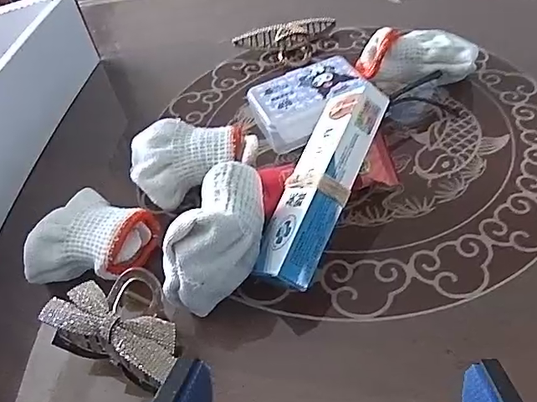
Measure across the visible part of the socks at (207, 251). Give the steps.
True size ≈ 9.0 cm
Edges: (173, 300), (260, 179)
Size in pixels = sqrt((260 - 173)^2 + (300 - 179)^2) = 149 px
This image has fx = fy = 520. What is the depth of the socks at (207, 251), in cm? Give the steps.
Distance from the camera = focal length * true size / size in pixels = 520 * 9.0 / 149 = 31.4 cm
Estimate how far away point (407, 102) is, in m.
0.432
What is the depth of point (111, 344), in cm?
27.4
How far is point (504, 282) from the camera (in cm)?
32.0
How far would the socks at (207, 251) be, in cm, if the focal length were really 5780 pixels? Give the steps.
Distance from the camera = focal length * true size / size in pixels = 5780 * 9.0 / 149 = 349.1 cm
